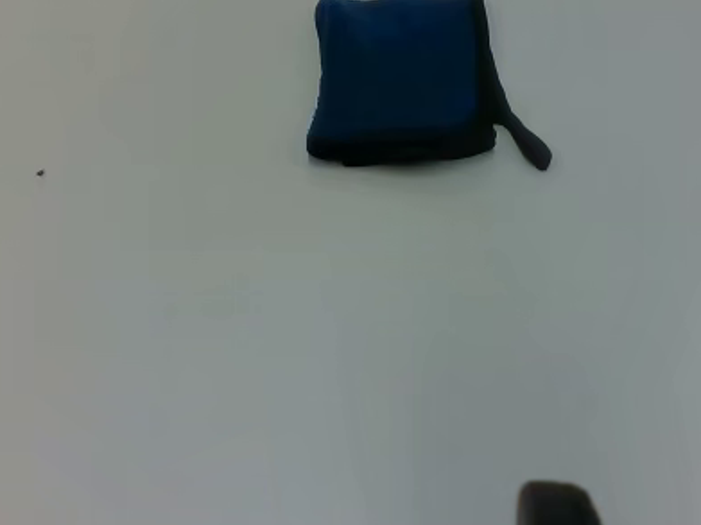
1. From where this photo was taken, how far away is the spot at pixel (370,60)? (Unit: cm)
60.5 cm, roughly.
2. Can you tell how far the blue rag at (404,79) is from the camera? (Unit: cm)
The depth is 59.7 cm.
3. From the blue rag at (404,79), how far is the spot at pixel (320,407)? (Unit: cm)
I'd say 19.4 cm.
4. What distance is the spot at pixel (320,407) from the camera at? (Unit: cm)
Estimated at 51.1 cm.
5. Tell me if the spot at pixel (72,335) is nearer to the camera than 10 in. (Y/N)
N
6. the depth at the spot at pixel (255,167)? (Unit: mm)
587 mm from the camera.
